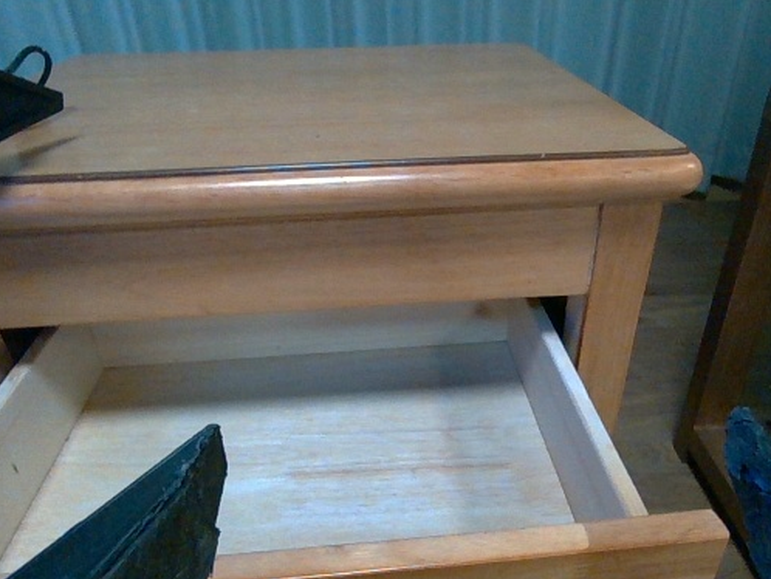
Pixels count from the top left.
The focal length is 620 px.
the drawer at pixel (384, 550) vertical alignment error from the gripper axis, hand camera: Down by 13 cm.
the drawer at pixel (384, 550) lateral position vs fingertips: Left by 2 cm.
gripper advance to level with the drawer at pixel (384, 550): 8 cm.
